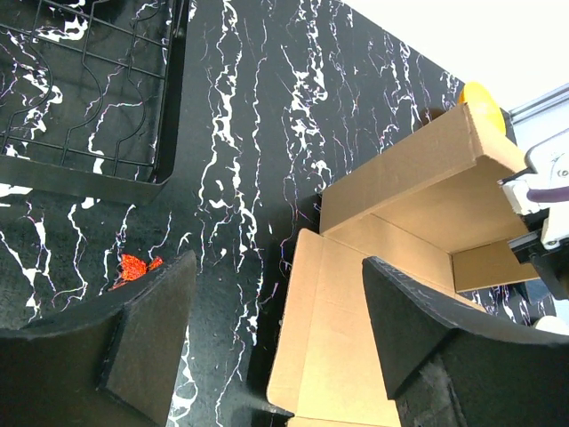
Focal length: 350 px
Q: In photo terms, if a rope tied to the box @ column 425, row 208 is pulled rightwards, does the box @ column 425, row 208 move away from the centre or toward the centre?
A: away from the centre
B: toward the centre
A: A
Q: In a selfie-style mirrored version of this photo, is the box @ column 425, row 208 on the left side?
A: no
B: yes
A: B
